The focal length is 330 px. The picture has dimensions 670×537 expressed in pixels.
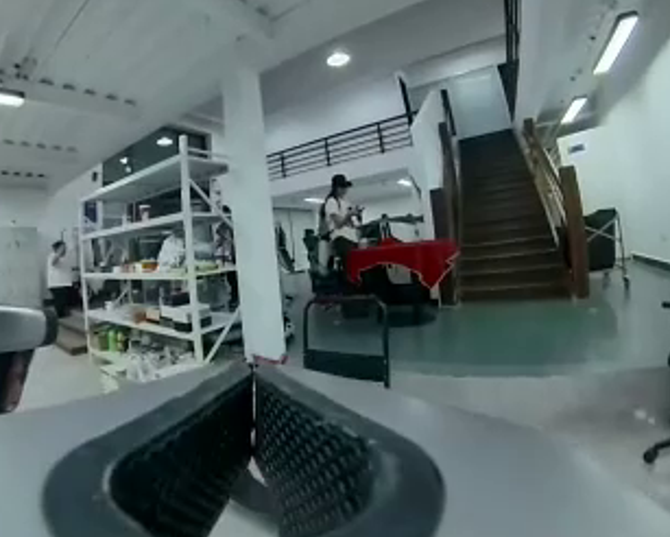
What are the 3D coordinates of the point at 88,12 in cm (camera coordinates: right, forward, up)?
(-163.3, 141.7, 174.1)

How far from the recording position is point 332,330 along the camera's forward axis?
335.6 cm

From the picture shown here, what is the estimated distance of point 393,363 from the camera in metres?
2.341

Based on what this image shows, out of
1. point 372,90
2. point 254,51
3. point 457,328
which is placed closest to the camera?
point 254,51

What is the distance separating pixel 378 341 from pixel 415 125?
8.766 ft

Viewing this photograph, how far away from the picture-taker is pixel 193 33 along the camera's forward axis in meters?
2.033

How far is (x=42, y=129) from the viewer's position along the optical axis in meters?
2.897

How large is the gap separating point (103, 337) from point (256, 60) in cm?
319.0

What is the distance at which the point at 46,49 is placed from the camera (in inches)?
63.03

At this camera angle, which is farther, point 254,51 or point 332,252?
point 332,252

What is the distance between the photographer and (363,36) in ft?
20.881

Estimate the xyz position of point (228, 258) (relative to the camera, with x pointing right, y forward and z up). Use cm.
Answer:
(-86.8, 261.7, 6.5)

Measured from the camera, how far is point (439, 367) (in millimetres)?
2165

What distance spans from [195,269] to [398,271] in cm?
263.0

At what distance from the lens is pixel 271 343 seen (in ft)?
8.360

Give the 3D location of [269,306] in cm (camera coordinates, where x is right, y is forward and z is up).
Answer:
(-49.5, 253.8, -30.2)

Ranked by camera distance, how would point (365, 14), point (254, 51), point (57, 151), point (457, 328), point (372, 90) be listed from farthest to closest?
1. point (372, 90)
2. point (57, 151)
3. point (457, 328)
4. point (254, 51)
5. point (365, 14)

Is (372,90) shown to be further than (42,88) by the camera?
Yes

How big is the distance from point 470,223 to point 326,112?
557.6 cm

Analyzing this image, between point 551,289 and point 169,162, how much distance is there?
3884mm

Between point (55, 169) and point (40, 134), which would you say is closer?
point (40, 134)

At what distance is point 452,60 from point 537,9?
21.106ft

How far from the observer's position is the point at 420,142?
3860 millimetres
